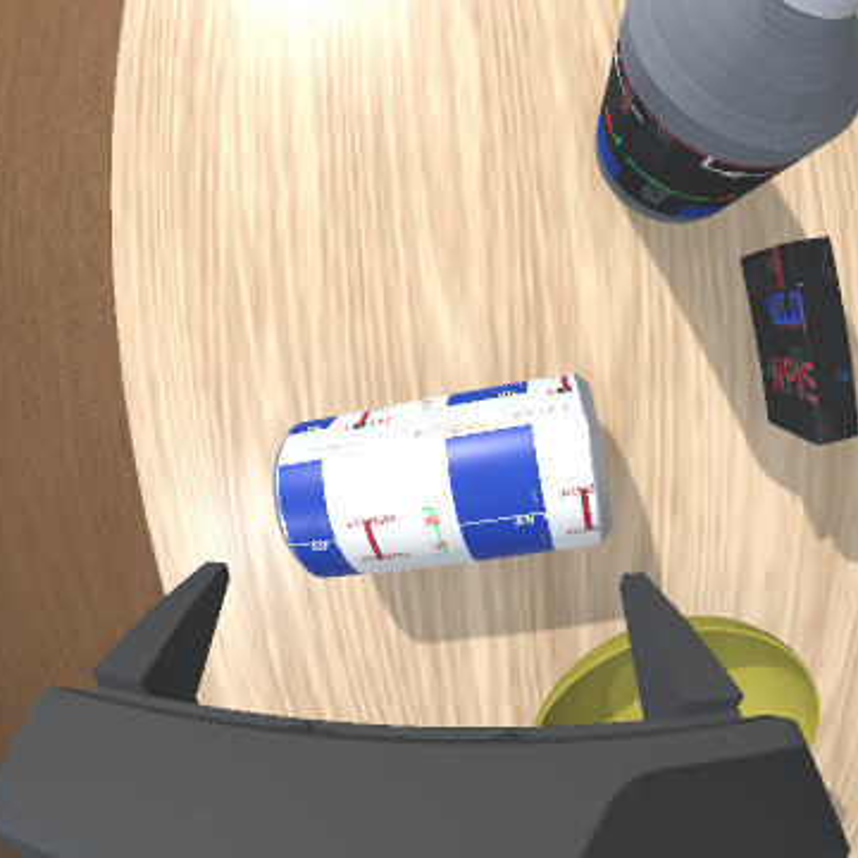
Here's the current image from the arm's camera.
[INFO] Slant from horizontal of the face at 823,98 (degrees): 56°
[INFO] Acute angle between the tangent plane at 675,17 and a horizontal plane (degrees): 56°
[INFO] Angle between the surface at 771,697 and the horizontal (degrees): 47°
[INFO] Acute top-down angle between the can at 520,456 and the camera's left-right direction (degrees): 12°
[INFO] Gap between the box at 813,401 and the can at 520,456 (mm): 80 mm
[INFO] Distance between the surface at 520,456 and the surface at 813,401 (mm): 109 mm
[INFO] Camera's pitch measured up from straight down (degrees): 15°
